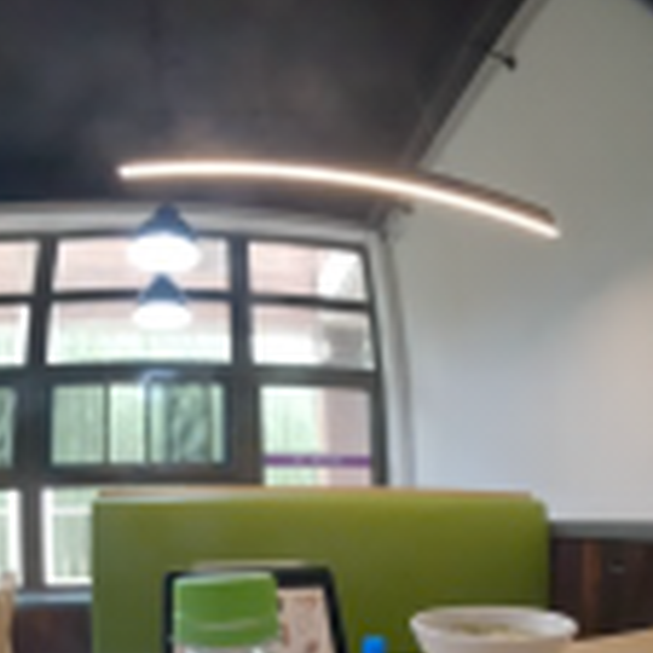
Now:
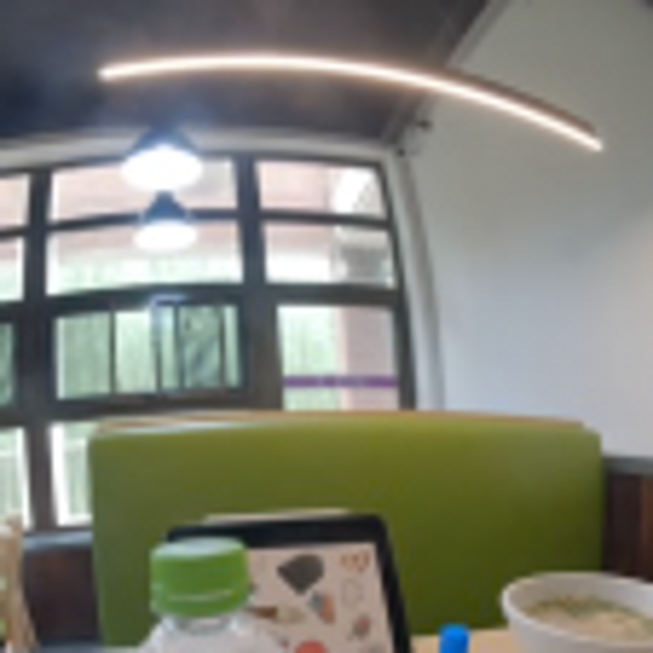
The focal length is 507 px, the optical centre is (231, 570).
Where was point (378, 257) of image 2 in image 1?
[359, 339]
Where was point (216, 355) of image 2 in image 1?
[202, 431]
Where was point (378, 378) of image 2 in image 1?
[354, 457]
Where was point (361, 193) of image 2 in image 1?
[345, 276]
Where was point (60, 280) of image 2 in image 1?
[60, 349]
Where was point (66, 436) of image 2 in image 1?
[56, 501]
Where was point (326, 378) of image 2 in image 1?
[305, 457]
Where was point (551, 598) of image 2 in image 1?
[460, 622]
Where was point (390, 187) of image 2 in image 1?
[372, 270]
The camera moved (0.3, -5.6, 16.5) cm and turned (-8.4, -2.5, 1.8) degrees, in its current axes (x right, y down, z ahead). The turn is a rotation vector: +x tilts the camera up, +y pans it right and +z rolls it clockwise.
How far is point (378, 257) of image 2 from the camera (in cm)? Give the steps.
Same point in image 1: (359, 339)
Lens distortion: too large to triangulate
Depth by eye ≈ 269.1 cm
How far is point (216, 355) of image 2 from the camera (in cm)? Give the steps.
Same point in image 1: (202, 431)
Lens distortion: too large to triangulate
Depth by eye ≈ 277.3 cm
